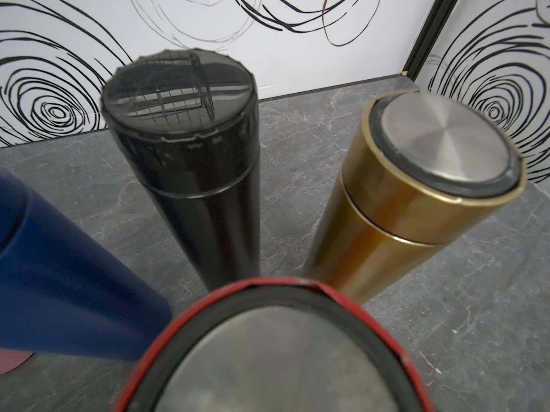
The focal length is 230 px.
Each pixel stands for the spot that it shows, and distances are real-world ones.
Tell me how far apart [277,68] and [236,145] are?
455 millimetres

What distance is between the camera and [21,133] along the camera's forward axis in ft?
1.30

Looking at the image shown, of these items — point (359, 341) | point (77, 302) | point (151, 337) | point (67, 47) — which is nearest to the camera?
point (359, 341)

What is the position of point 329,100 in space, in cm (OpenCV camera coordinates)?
(11.5, -20.9, 48.8)

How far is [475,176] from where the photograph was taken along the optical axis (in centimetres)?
8.1

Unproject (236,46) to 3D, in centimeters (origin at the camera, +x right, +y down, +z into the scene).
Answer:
(-7.0, -27.3, 42.5)

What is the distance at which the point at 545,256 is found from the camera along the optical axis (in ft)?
1.04

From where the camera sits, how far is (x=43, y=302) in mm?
108

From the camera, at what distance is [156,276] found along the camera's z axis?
274mm

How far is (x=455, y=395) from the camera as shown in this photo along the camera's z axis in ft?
0.74

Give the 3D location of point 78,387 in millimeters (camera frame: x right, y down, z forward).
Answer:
(-185, 160, 215)

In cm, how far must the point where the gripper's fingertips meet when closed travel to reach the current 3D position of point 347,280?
7.3

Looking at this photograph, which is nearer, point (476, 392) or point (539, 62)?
point (476, 392)

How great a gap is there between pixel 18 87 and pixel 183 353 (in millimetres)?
517

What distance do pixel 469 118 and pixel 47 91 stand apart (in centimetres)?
54.7

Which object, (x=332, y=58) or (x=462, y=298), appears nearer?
(x=462, y=298)

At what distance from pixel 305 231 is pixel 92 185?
31.7 centimetres

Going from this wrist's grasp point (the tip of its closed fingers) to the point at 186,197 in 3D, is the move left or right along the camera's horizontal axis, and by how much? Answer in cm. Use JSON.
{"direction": "left", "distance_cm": 4.0}

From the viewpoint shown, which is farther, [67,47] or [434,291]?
[67,47]

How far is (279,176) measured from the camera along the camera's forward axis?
368 millimetres

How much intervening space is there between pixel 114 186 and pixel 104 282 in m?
0.25

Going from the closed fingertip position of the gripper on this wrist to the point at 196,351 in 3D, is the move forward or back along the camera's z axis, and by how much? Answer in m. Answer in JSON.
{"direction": "back", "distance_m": 0.025}

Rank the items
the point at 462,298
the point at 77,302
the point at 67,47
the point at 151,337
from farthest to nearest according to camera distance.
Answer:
the point at 67,47 > the point at 462,298 > the point at 151,337 > the point at 77,302

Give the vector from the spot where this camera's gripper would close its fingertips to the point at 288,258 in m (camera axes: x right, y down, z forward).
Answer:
(0.017, 0.012, 0.200)

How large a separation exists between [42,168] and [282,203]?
1.208 ft

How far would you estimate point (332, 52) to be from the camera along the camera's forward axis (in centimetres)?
49.5

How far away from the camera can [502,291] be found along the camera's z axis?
28.6cm
